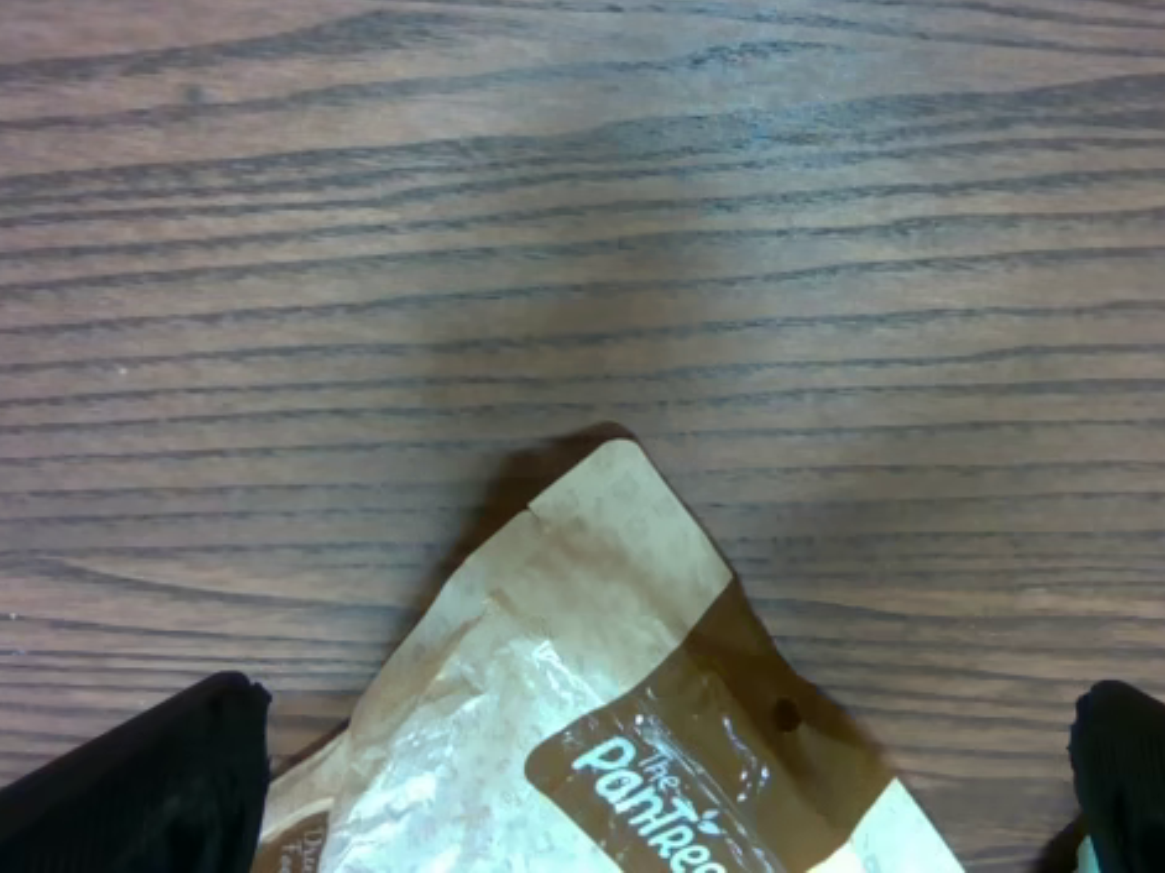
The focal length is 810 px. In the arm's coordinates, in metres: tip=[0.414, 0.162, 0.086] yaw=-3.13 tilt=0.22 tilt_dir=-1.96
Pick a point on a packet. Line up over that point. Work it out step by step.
Packet: pixel (589, 733)
Going straight down, the gripper lands at: (658, 495)
Offset right in the picture ≈ -0.016 m
Offset up in the picture ≈ -0.046 m
Picture right, in the arm's axes = (cos(yaw), sin(yaw)) = (cos(-3.13), sin(-3.13)) = (-1.000, -0.012)
Picture up, in the arm's axes = (-sin(yaw), cos(yaw)) = (0.012, -1.000)
Move = offset right · picture right + offset up · picture up = -0.016 · (-1.000, -0.012) + (-0.046) · (0.012, -1.000) = (0.015, 0.046) m
New position = tip + move = (0.414, 0.162) + (0.015, 0.046) = (0.429, 0.208) m
Length of the move = √(0.015² + 0.046²) = 0.048 m
Lined up already (within 0.02 m)? 0.048 ≥ 0.02, so no
